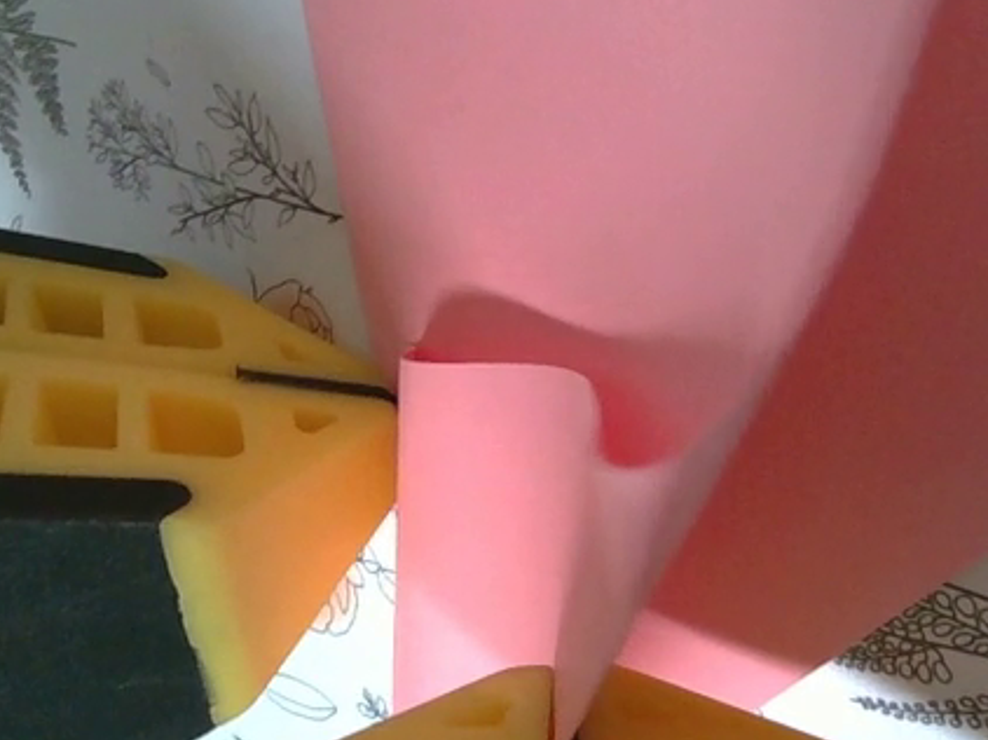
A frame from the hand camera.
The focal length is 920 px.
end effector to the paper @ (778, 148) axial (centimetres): 1.8
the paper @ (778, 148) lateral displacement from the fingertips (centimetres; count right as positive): +2.1
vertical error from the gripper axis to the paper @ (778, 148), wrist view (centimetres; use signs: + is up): +5.3
